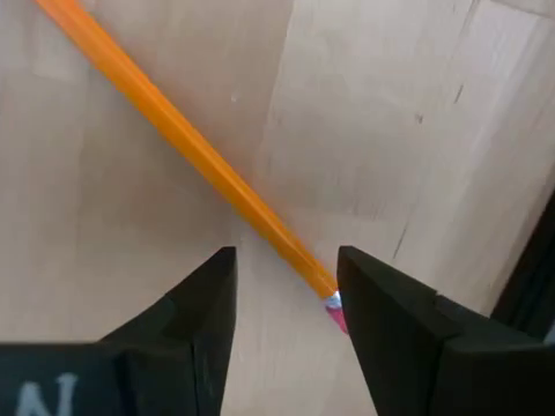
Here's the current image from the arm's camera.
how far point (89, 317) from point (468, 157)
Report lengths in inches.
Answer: Approximately 5.2 inches.
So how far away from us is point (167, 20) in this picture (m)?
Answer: Approximately 0.093 metres.
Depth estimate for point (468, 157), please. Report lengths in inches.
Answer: Approximately 5.0 inches.
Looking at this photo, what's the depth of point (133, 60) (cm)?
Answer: Approximately 9.4 centimetres.
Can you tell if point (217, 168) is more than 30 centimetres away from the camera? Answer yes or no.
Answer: No.
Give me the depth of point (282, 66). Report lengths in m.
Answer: Approximately 0.104 metres.
